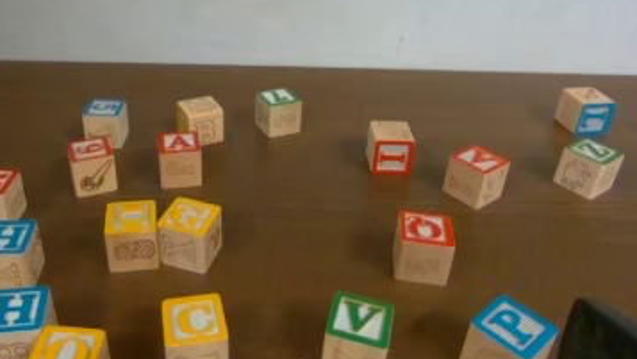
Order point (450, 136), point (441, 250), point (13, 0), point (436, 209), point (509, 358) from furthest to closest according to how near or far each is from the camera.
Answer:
1. point (13, 0)
2. point (450, 136)
3. point (436, 209)
4. point (441, 250)
5. point (509, 358)

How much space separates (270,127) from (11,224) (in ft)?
0.746

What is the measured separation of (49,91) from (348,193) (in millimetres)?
314

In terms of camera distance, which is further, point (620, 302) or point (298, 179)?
point (298, 179)

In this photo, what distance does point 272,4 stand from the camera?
581mm

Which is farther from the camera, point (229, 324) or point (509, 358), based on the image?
point (229, 324)

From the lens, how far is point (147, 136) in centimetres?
47.9

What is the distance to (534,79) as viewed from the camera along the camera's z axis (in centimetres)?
63.1

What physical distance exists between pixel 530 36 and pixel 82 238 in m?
0.490

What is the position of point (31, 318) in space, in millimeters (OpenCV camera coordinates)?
(-139, 68, 268)

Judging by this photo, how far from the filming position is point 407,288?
1.174 ft

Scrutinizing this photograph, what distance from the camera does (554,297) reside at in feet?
1.199

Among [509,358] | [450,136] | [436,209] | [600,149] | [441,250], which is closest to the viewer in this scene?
[509,358]

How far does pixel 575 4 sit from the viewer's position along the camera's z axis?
1.996 ft

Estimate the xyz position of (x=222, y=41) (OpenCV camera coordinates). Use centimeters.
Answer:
(-10.2, -14.6, 60.0)

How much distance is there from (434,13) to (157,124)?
0.997ft

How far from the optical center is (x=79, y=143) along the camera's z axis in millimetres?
396

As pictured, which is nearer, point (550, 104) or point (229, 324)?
point (229, 324)

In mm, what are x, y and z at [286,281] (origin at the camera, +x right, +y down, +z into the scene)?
(-20, 61, 353)

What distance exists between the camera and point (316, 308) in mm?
338

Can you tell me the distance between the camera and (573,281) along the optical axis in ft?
1.239

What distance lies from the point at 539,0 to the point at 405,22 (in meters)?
0.133

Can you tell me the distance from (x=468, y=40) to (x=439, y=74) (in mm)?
45
